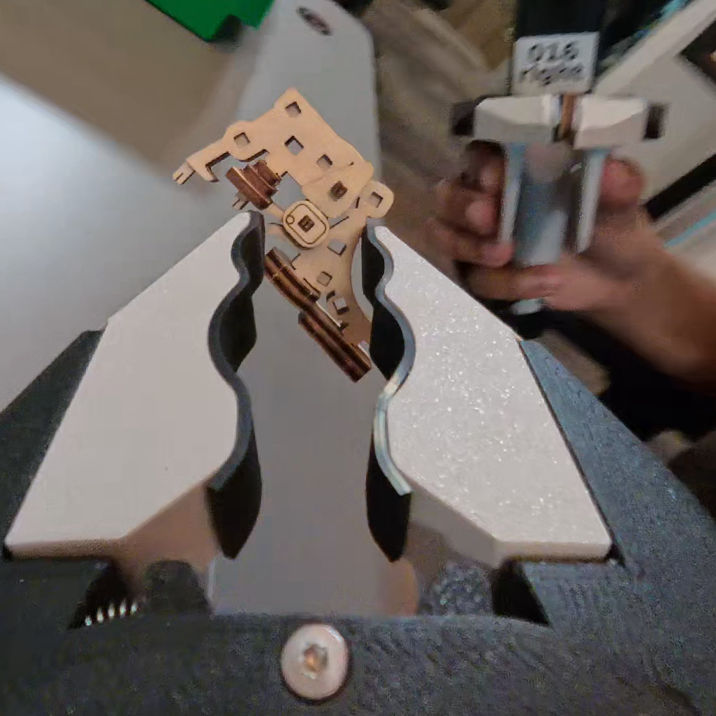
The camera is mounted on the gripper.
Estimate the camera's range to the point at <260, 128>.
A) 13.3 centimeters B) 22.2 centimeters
A)
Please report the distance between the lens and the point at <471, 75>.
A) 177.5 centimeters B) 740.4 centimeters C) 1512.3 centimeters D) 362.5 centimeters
D)
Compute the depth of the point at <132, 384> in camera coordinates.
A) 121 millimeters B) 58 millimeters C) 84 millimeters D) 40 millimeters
C)
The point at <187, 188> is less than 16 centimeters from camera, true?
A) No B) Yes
A)
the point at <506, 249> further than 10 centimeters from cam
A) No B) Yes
B)
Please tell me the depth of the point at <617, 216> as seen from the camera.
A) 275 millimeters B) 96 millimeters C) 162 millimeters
A)
